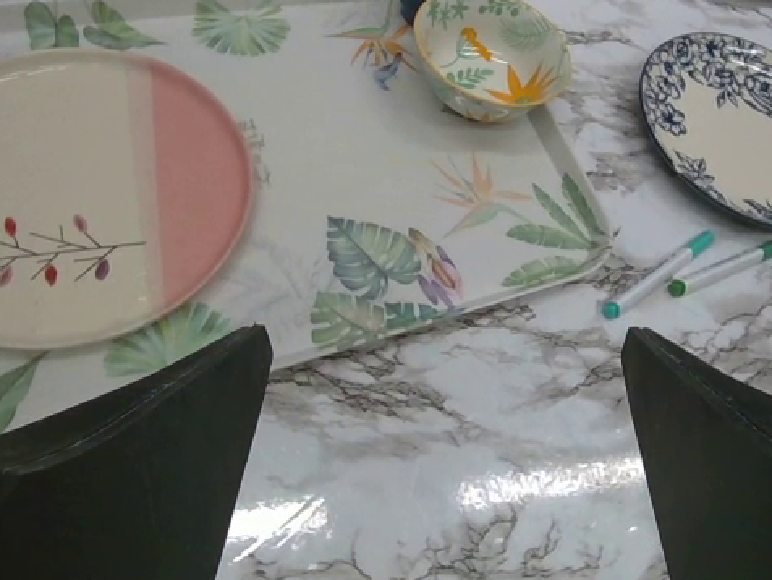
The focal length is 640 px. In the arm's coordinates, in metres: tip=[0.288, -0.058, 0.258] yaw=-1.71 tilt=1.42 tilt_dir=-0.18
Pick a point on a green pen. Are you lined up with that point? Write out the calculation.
Green pen: pixel (724, 269)
Going straight down, the gripper lands at: (359, 513)
Offset right in the picture ≈ 0.259 m
Offset up in the picture ≈ 0.183 m
Picture right, in the arm's axes = (cos(yaw), sin(yaw)) = (cos(-1.71), sin(-1.71)) = (-0.139, -0.990)
Picture up, in the arm's axes = (-sin(yaw), cos(yaw)) = (0.990, -0.139)
Move = offset right × picture right + offset up × picture up = 0.259 × (-0.139, -0.990) + 0.183 × (0.990, -0.139) = (0.145, -0.282) m
New position = tip + move = (0.288, -0.058) + (0.145, -0.282) = (0.433, -0.340) m
Distance to move = √(0.145² + (-0.282)²) = 0.317 m
Lined up (within 0.02 m)? 0.317 ≥ 0.02, so no
